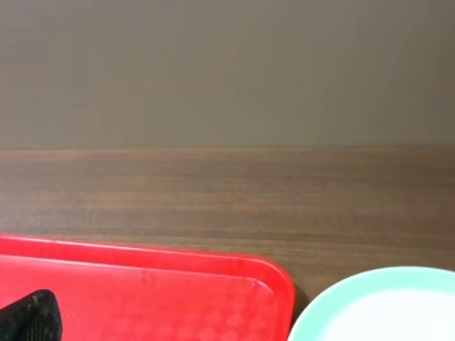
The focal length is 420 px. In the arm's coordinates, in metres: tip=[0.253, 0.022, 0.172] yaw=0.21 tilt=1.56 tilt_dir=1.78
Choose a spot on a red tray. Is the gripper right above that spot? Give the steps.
Red tray: pixel (177, 314)
Spot straight below the gripper: below the picture
Error right in the picture ≈ -0.078 m
Error up in the picture ≈ 0.181 m
Picture right, in the arm's axes = (cos(yaw), sin(yaw)) = (cos(0.21), sin(0.21)) = (0.978, 0.208)
Picture up, in the arm's axes = (-sin(yaw), cos(yaw)) = (-0.208, 0.978)
Move = error right × picture right + error up × picture up = -0.078 × (0.978, 0.208) + 0.181 × (-0.208, 0.978) = (-0.114, 0.161) m
New position = tip + move = (0.253, 0.022) + (-0.114, 0.161) = (0.139, 0.183) m
Distance to move = √((-0.114)² + 0.161²) = 0.197 m
Lined up (within 0.02 m)? 0.197 ≥ 0.02, so no
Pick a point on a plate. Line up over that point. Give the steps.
Plate: pixel (375, 333)
Spot straight below the gripper: below the picture
Error right in the picture ≈ 0.074 m
Error up in the picture ≈ 0.150 m
Picture right, in the arm's axes = (cos(yaw), sin(yaw)) = (cos(0.21), sin(0.21)) = (0.978, 0.208)
Picture up, in the arm's axes = (-sin(yaw), cos(yaw)) = (-0.208, 0.978)
Move = error right × picture right + error up × picture up = 0.074 × (0.978, 0.208) + 0.150 × (-0.208, 0.978) = (0.041, 0.162) m
New position = tip + move = (0.253, 0.022) + (0.041, 0.162) = (0.294, 0.184) m
Distance to move = √(0.041² + 0.162²) = 0.167 m
Already lined up (within 0.02 m)? 0.167 ≥ 0.02, so no
